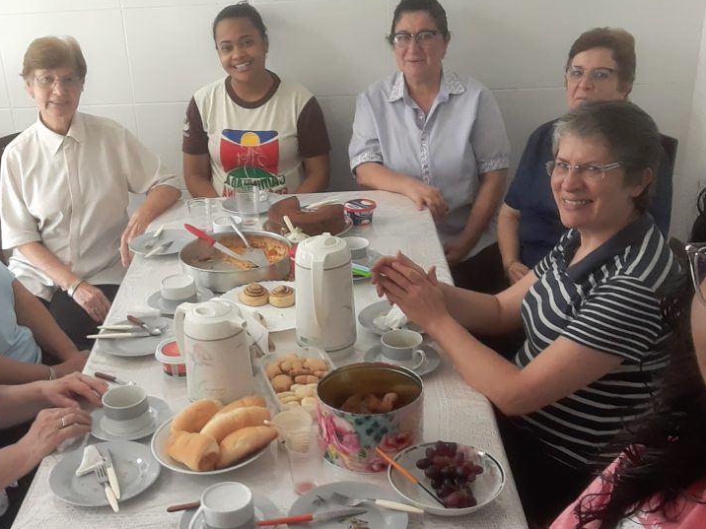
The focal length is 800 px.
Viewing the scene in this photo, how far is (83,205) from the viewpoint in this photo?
2596 mm

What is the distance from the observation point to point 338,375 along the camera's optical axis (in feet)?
4.19

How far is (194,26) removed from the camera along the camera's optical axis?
10.2 feet

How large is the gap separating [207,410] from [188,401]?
13 centimetres

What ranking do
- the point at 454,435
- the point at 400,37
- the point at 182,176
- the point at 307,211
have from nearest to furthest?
1. the point at 454,435
2. the point at 307,211
3. the point at 400,37
4. the point at 182,176

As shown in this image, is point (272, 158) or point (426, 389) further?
point (272, 158)

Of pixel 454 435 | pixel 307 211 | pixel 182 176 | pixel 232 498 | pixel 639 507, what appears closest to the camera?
pixel 639 507

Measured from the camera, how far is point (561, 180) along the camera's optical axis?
1681 millimetres

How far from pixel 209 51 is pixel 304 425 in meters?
2.21

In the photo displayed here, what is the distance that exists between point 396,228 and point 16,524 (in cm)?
142

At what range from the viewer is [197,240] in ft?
6.68

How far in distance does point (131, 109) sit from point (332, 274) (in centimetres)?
205

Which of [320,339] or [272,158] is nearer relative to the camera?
[320,339]

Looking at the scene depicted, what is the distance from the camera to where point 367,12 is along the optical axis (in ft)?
10.2

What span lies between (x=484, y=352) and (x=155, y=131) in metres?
2.22

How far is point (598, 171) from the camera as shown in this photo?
161cm

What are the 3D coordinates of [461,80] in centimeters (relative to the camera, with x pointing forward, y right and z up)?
(293, 40, 67)

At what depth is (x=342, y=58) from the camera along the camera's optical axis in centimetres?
319

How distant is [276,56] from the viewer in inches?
125

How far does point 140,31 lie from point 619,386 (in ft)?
7.81

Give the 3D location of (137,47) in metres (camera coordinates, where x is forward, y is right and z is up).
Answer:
(3.15, -0.87, 0.87)

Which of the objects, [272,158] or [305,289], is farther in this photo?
[272,158]

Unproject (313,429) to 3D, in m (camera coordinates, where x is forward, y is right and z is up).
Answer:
(1.33, -0.07, -0.28)
